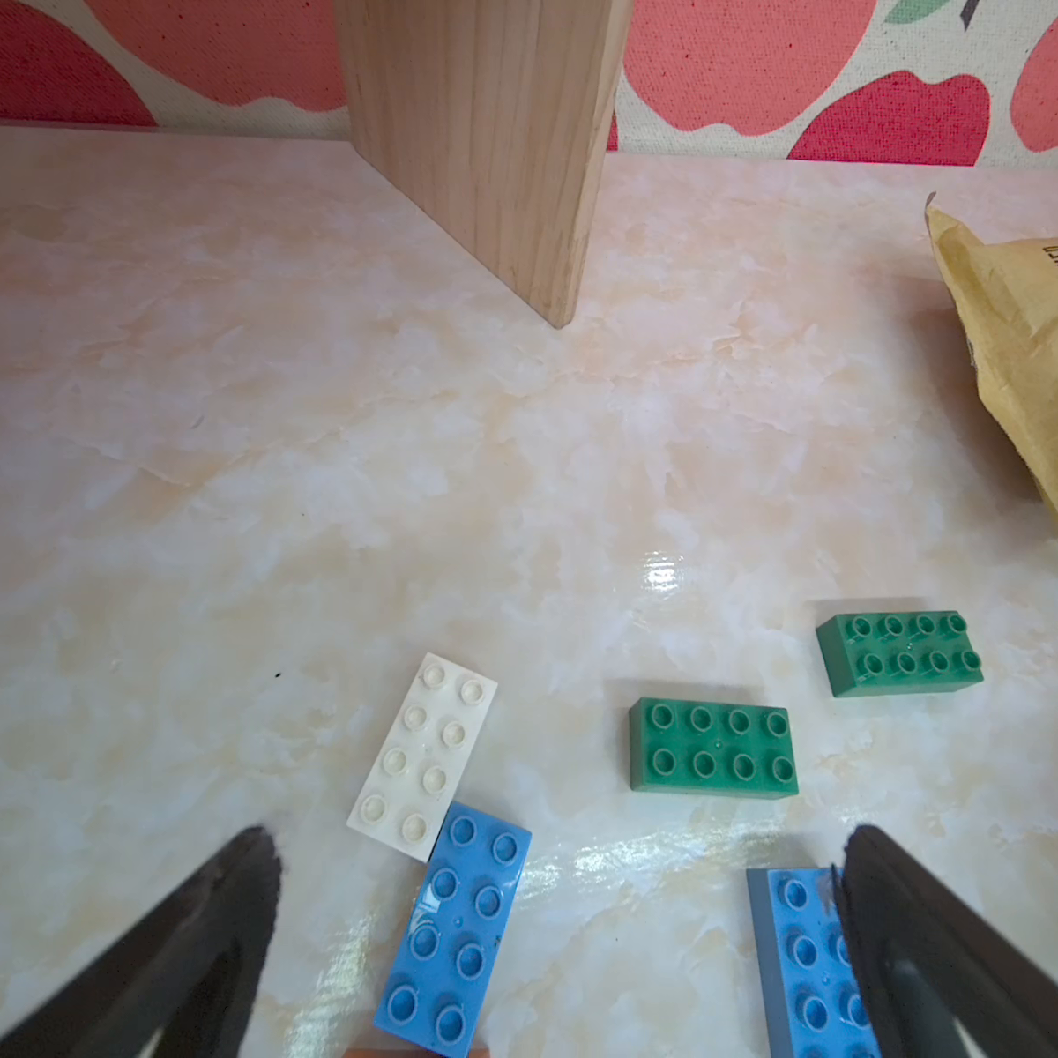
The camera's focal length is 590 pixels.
From the image, the width of the white brick @ x=425, y=756 is estimated at 3.2cm.
Along the camera's viewing axis, the light-blue brick @ x=458, y=929 is 19.8cm out.
The range from the camera to the white brick @ x=425, y=756 is 22.1cm.
